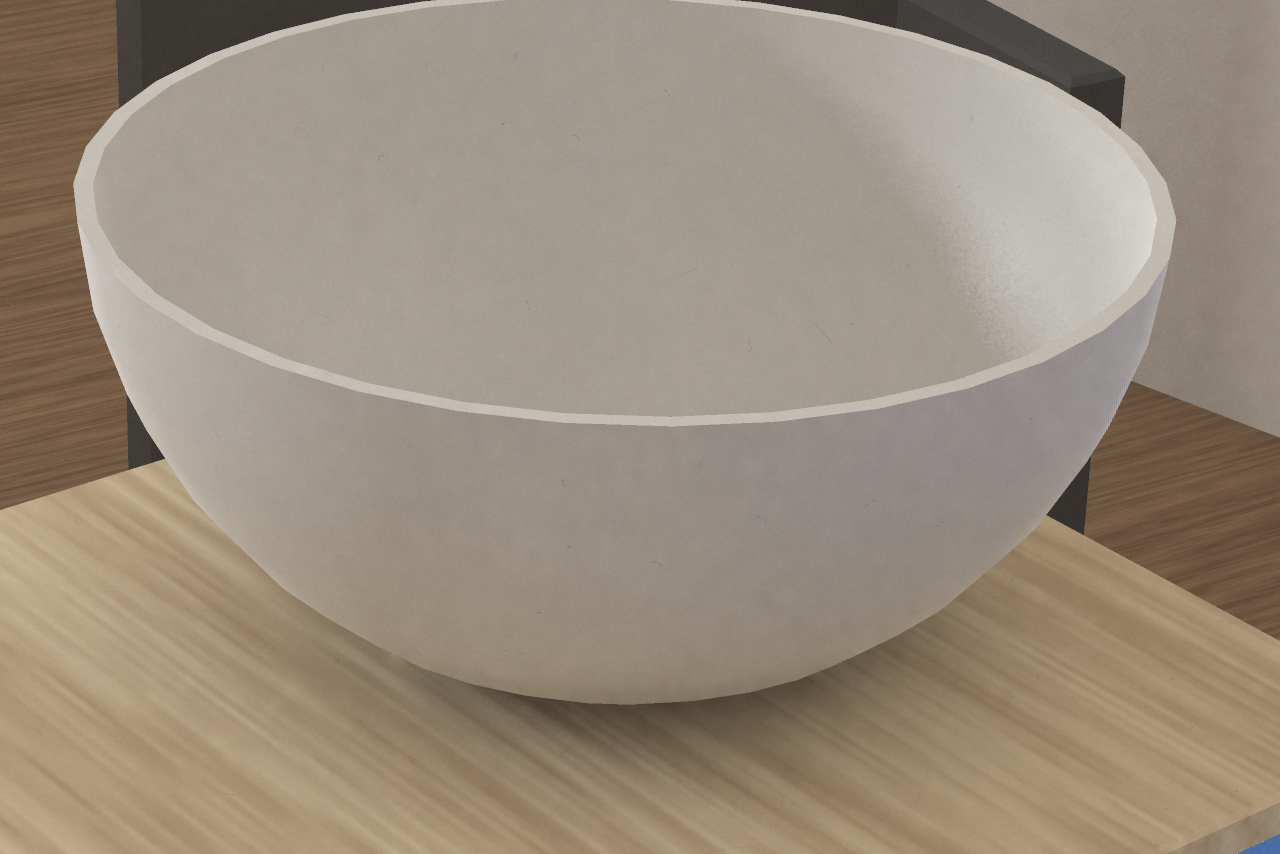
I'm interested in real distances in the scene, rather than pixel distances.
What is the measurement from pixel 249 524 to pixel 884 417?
10.0cm

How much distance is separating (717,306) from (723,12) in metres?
0.052

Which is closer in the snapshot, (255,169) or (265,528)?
(265,528)

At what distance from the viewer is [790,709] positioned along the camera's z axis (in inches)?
25.19

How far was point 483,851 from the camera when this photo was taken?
600 mm

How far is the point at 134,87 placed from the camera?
2452mm

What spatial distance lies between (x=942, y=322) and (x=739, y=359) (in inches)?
1.52

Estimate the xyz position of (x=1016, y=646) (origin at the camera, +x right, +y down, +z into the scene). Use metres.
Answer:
(0.061, 0.036, 0.660)

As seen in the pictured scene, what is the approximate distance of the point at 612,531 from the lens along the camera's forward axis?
0.575 meters

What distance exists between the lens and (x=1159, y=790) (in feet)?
2.039

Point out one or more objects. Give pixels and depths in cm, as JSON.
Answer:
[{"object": "bowl", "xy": [620, 289], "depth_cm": 72.0}]

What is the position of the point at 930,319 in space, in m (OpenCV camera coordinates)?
(0.050, -0.018, 0.700)

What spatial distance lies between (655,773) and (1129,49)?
8.646ft

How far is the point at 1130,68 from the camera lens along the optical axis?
10.533 feet

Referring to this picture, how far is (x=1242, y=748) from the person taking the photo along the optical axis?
0.633 meters

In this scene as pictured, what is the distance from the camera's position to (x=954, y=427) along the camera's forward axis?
1.905ft
